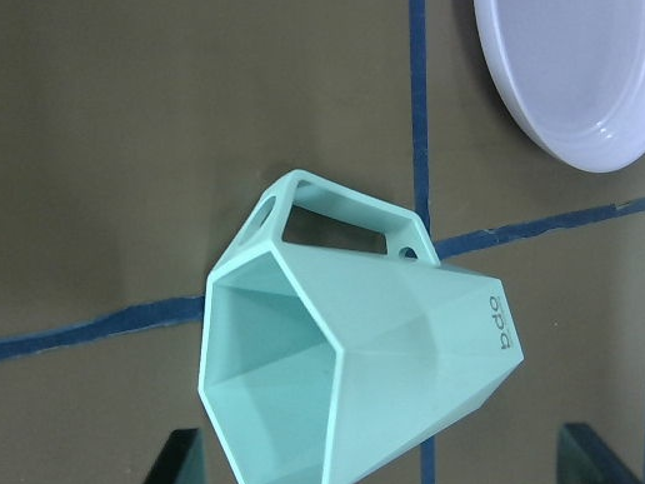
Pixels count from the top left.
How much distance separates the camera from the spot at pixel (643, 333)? about 42.3 cm
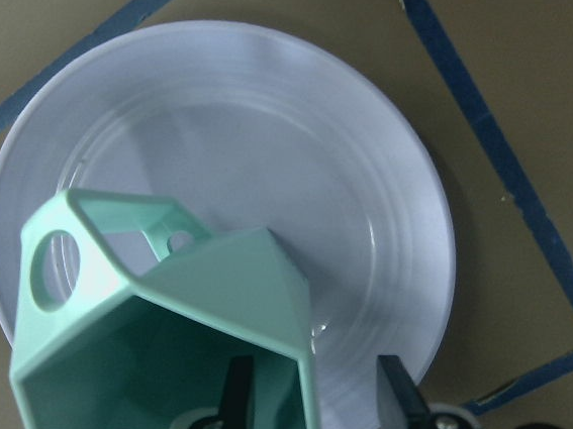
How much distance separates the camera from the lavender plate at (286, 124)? about 20.0 cm
